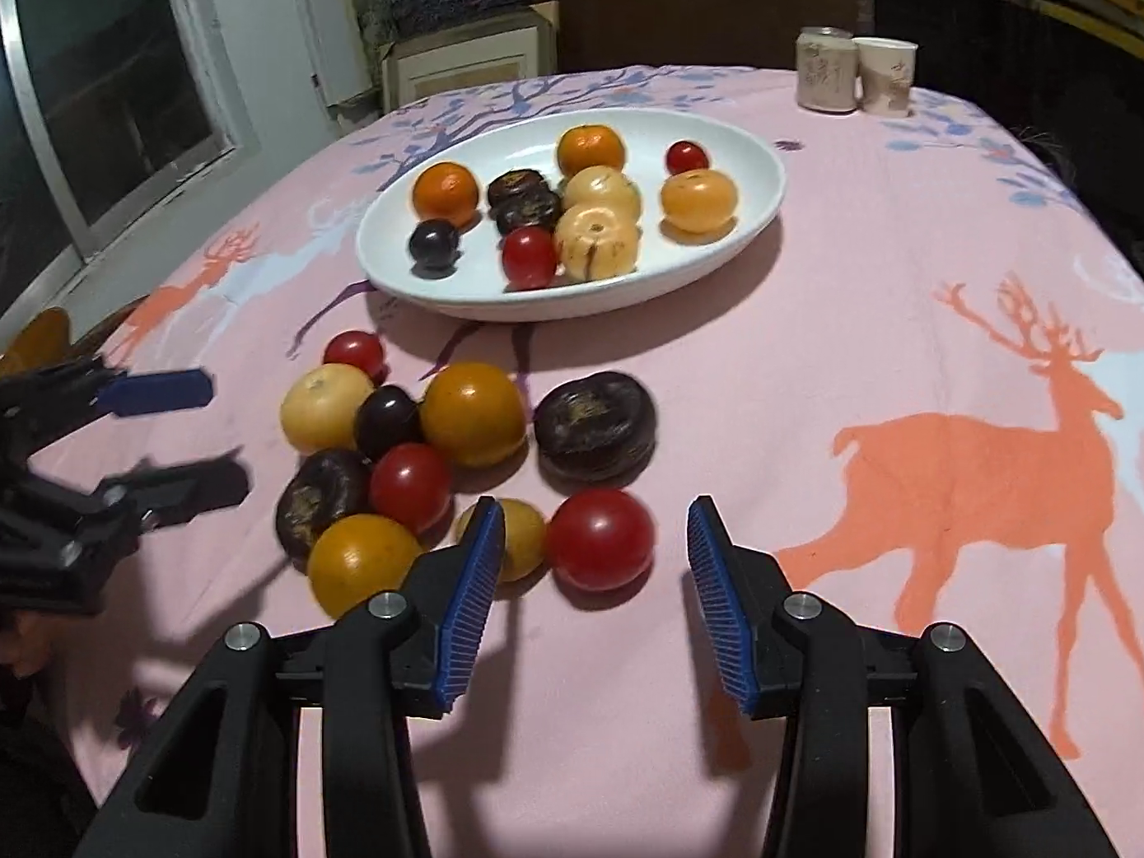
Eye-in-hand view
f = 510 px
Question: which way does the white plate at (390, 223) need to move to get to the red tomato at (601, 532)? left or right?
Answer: right

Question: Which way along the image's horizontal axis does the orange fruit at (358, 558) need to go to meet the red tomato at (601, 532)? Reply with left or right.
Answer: right

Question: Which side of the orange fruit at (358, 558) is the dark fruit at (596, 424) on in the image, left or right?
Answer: right

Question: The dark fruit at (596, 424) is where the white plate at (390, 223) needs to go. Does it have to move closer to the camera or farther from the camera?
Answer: closer

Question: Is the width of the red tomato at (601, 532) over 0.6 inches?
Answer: Yes

